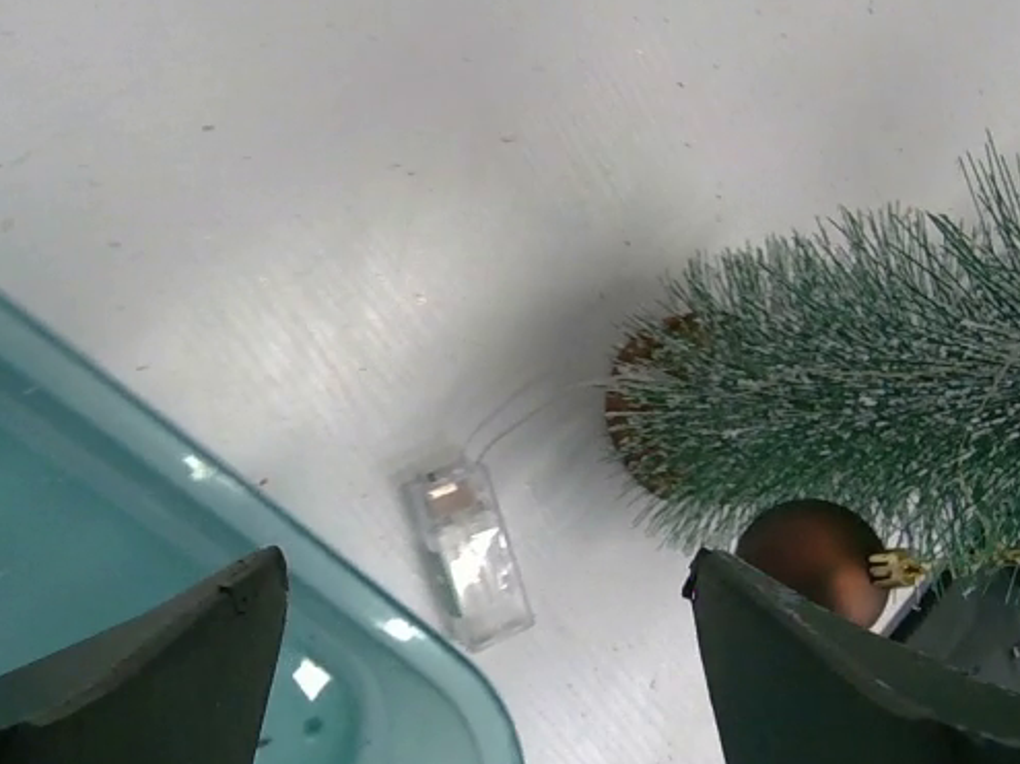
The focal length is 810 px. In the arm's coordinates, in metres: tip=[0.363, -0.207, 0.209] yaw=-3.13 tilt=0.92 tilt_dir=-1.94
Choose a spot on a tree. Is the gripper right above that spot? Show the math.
Tree: at (936, 373)
Where the gripper would land: (278, 494)
Offset right in the picture ~ 0.142 m
Offset up in the picture ~ 0.040 m
Picture right, in the arm's axes = (cos(yaw), sin(yaw)) = (cos(-3.13), sin(-3.13)) = (-1.000, -0.012)
Picture up, in the arm's axes = (-sin(yaw), cos(yaw)) = (0.012, -1.000)
Move = offset right * picture right + offset up * picture up = 0.142 * (-1.000, -0.012) + 0.040 * (0.012, -1.000) = (-0.142, -0.042) m
Target = tip + move = (0.363, -0.207) + (-0.142, -0.042) = (0.221, -0.249) m
Distance to move = sqrt((-0.142)**2 + (-0.042)**2) = 0.148 m
Lined up (within 0.02 m)? 0.148 >= 0.02, so no
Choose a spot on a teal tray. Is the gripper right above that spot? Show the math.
Teal tray: at (29, 507)
Where the gripper would land: (278, 494)
Offset right in the picture ~ -0.087 m
Offset up in the picture ~ -0.002 m
Picture right, in the arm's axes = (cos(yaw), sin(yaw)) = (cos(-3.13), sin(-3.13)) = (-1.000, -0.012)
Picture up, in the arm's axes = (-sin(yaw), cos(yaw)) = (0.012, -1.000)
Move = offset right * picture right + offset up * picture up = -0.087 * (-1.000, -0.012) + (-0.002) * (0.012, -1.000) = (0.087, 0.003) m
Target = tip + move = (0.363, -0.207) + (0.087, 0.003) = (0.450, -0.204) m
Distance to move = sqrt(0.087**2 + 0.003**2) = 0.087 m
Lined up (within 0.02 m)? 0.087 >= 0.02, so no
